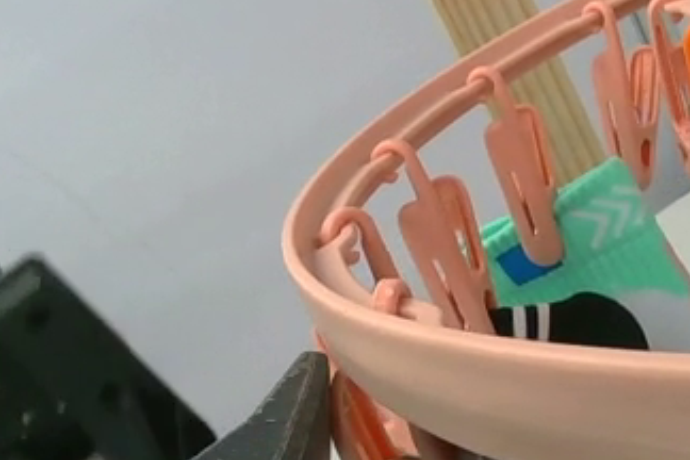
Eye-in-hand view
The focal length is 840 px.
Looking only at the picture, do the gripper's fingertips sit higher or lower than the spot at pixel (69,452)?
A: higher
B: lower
A: higher
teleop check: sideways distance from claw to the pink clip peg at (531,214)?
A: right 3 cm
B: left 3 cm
A: right 3 cm
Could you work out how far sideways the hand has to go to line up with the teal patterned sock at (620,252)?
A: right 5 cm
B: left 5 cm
A: right 5 cm
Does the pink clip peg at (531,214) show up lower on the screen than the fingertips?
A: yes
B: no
B: no
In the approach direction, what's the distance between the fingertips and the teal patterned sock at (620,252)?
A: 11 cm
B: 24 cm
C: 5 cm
C: 5 cm
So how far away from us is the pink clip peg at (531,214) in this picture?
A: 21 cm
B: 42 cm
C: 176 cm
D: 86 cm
A: 21 cm
